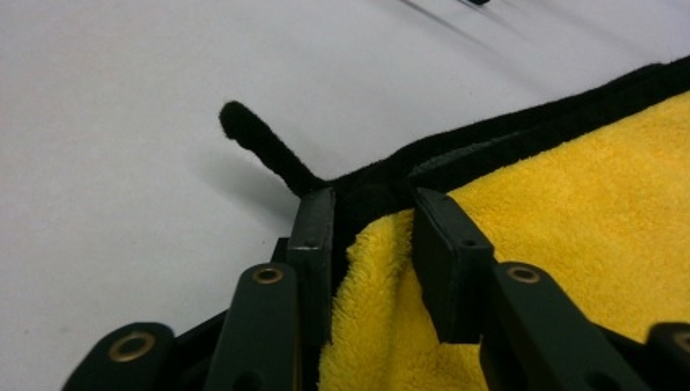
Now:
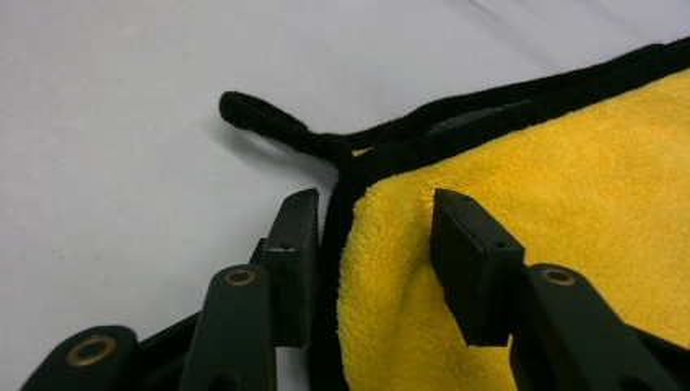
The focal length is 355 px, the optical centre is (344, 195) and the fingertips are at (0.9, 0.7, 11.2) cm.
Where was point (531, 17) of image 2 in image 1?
[519, 42]
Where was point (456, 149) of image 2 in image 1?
[439, 189]
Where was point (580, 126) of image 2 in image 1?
[576, 156]
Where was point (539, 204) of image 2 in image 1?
[534, 244]
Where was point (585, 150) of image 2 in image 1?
[582, 183]
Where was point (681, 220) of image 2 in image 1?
out of view
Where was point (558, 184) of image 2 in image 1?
[555, 222]
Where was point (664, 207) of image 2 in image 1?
[675, 242]
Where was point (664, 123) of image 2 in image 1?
[669, 148]
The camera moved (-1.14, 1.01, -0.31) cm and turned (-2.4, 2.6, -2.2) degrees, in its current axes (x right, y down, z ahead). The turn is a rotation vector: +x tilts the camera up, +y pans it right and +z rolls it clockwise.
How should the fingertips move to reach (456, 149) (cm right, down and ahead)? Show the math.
In image 1: (439, 189)
Lens distortion: small
Corrected for the turn = (439, 189) rotated by (2.4, -2.6, 2.2) degrees = (422, 178)
Parallax in x = 422 - 456 = -34 px
Pixels from centre = 422 - 344 = 78 px
Depth = (focal length * move right - pixels from centre * move ahead) / parallax = (355 * (-1.14) - 78 * (-0.31)) / (-34) = (-404.7 - (-24.18)) / (-34) = -380.52 / (-34) = 11.2 cm
Right of the camera = (x - centre x) * depth / focal length = (456 - 344) * 11.2 / 355 = 3.5 cm
Down from the camera = (y - centre y) * depth / focal length = (149 - 195) * 11.2 / 355 = -1.5 cm
From the fingertips = (right, down, depth) - fingertips = (3.5, -1.5, 11.2) - (0.9, 0.7, 11.2) = (2.6, -2.2, 0.0) cm
Between the fingers? no
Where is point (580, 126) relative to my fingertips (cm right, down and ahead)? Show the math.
In image 1: (576, 156)
Lens distortion: small
Corrected for the turn = (576, 156) rotated by (2.4, -2.6, 2.2) degrees = (556, 151)
Parallax in y = 151 - 126 = 25 px
Pixels from centre = 151 - 195 = -44 px
Depth = (focal length * move down - pixels from centre * move ahead) / parallax = (355 * 1.01 - (-44) * (-0.31)) / 25 = (358.55 - 13.64) / 25 = 344.91 / 25 = 13.8 cm
Right of the camera = (x - centre x) * depth / focal length = (580 - 344) * 13.8 / 355 = 9.2 cm
Down from the camera = (y - centre y) * depth / focal length = (126 - 195) * 13.8 / 355 = -2.7 cm
From the fingertips = (right, down, depth) - fingertips = (9.2, -2.7, 13.8) - (0.9, 0.7, 11.2) = (8.3, -3.4, 2.6) cm
Between the fingers? no
